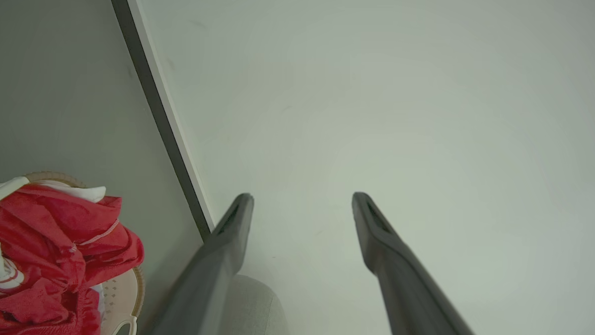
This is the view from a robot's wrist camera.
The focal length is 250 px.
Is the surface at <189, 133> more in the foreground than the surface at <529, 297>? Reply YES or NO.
YES.
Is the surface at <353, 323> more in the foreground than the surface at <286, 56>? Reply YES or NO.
NO.
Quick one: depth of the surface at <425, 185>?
69.6 centimeters.
